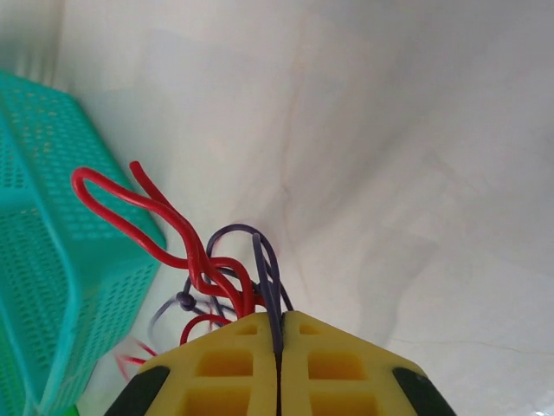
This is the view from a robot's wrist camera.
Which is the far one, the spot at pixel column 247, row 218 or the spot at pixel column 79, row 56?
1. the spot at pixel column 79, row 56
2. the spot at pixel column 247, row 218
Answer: 1. the spot at pixel column 79, row 56
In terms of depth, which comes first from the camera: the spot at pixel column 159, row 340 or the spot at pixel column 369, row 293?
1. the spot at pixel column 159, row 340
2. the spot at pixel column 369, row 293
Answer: 2. the spot at pixel column 369, row 293
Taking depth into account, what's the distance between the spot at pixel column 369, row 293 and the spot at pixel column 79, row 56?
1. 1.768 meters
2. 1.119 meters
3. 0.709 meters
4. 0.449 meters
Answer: 4. 0.449 meters
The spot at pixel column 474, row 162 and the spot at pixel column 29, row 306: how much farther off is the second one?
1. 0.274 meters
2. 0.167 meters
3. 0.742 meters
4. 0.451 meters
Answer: 1. 0.274 meters
